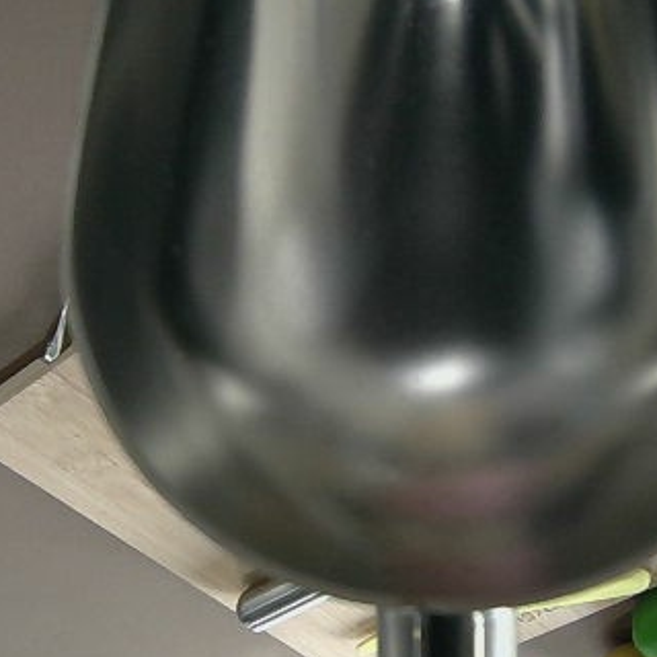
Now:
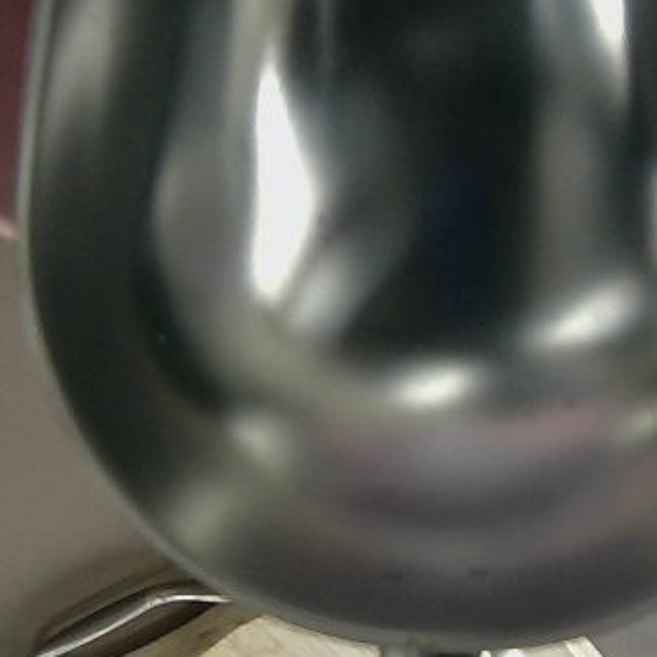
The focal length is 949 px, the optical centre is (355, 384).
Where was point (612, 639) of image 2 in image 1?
hidden
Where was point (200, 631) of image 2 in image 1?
hidden
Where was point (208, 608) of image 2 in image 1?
hidden
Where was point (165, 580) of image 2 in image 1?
hidden
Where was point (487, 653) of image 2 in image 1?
on the gripper
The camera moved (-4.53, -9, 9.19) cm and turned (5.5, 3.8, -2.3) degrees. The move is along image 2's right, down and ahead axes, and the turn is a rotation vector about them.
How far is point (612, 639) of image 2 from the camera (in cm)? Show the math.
In image 1: hidden, so can't triangulate
Depth ≈ 32.8 cm
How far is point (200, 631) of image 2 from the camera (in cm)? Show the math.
In image 1: hidden, so can't triangulate
Depth ≈ 29.5 cm
